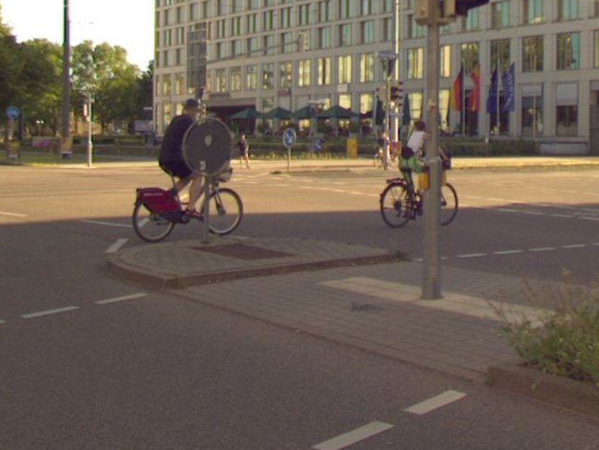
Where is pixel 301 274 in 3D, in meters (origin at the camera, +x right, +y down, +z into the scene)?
(0.04, 0.47, 9.31)

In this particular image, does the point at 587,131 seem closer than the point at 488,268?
No

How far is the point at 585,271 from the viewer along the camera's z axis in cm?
969

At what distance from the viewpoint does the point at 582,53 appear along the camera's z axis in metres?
72.7

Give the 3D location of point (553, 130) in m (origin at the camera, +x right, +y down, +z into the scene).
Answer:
(21.71, -7.83, 75.78)

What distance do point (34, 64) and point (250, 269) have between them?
55.4 metres

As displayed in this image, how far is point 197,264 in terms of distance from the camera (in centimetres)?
945

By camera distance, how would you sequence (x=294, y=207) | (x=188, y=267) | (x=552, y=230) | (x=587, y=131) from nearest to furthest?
(x=188, y=267) < (x=552, y=230) < (x=294, y=207) < (x=587, y=131)

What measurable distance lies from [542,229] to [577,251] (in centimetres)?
344

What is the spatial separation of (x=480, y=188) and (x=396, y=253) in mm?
15809

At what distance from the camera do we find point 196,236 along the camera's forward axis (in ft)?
41.3

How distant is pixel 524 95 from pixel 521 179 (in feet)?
160

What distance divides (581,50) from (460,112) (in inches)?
437

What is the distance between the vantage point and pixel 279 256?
403 inches

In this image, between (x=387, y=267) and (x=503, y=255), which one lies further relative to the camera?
(x=503, y=255)

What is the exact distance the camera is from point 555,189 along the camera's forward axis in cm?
2676

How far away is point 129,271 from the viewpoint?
9063mm

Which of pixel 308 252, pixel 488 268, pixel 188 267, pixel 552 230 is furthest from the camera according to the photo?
pixel 552 230

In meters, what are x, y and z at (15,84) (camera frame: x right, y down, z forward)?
(-17.66, -8.55, 57.37)

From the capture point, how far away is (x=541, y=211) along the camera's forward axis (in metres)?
19.5

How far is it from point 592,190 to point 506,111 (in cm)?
4629

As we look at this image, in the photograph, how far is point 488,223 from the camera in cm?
1630
